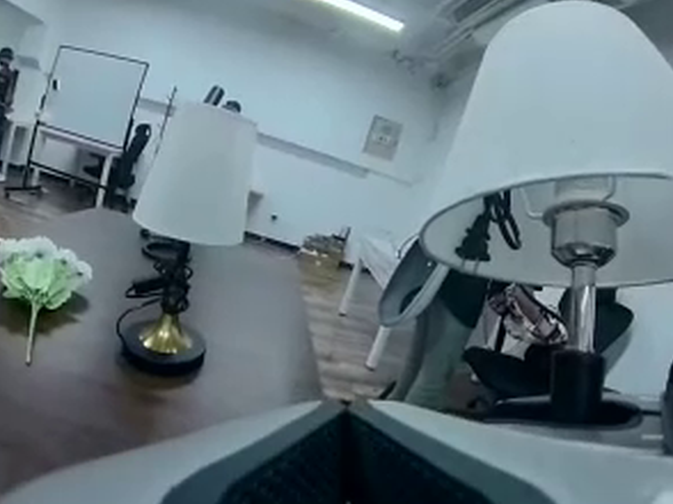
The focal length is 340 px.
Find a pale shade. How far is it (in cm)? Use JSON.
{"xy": [195, 191], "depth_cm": 40.1}
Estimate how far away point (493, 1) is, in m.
2.11
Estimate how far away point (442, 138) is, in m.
3.98
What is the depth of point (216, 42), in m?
3.57
